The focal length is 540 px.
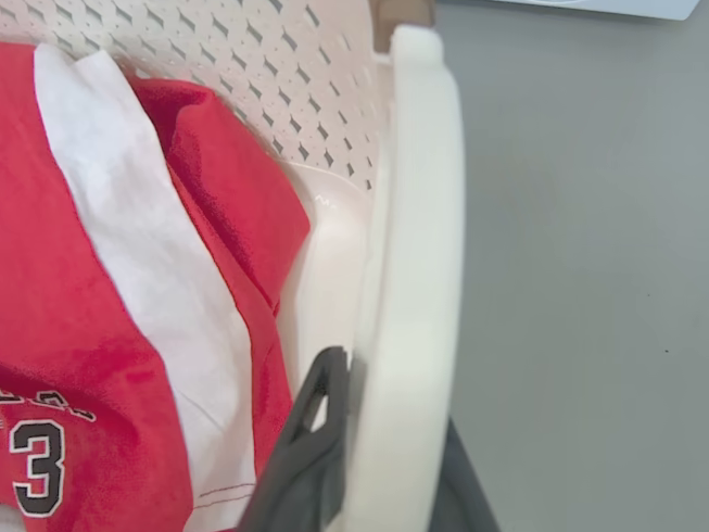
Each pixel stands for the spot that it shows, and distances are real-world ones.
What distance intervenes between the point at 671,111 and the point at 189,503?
0.23m

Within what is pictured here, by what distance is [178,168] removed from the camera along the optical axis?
0.604 feet

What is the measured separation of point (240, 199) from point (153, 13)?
0.07m

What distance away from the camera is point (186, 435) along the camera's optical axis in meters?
0.18

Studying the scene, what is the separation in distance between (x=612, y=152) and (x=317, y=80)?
121mm

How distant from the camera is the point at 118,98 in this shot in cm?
17.1

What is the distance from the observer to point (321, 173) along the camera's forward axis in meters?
0.20

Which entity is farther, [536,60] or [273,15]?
[536,60]

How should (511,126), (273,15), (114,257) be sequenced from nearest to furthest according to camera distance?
1. (273,15)
2. (114,257)
3. (511,126)

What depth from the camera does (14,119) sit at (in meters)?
0.17

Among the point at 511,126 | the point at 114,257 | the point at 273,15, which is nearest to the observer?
the point at 273,15

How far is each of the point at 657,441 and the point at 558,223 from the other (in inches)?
3.36

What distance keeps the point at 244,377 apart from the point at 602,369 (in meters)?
0.13

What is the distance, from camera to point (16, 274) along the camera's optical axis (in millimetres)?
170

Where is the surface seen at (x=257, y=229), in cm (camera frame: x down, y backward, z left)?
(-1.3, -19.2, 3.5)

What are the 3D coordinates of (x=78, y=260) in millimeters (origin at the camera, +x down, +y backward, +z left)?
(-2, -169, 88)

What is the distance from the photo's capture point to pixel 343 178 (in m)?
0.20

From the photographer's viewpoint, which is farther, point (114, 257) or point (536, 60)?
point (536, 60)

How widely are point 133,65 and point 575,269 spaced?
0.18 m

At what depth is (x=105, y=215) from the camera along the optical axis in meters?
0.17

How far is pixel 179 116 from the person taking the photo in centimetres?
18.2

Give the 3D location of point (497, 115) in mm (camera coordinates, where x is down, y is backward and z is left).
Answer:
(-61, -215, -59)
